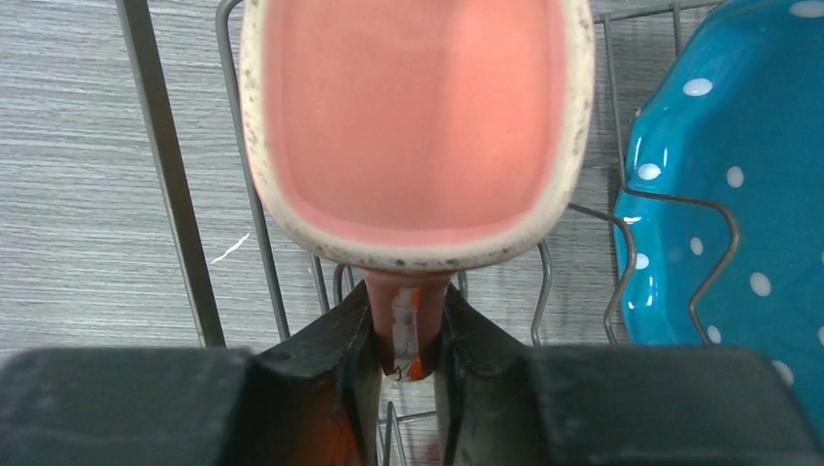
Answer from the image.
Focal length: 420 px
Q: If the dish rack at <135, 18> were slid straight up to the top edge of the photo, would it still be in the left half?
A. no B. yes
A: B. yes
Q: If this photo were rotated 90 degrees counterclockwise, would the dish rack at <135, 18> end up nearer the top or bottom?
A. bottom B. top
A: A. bottom
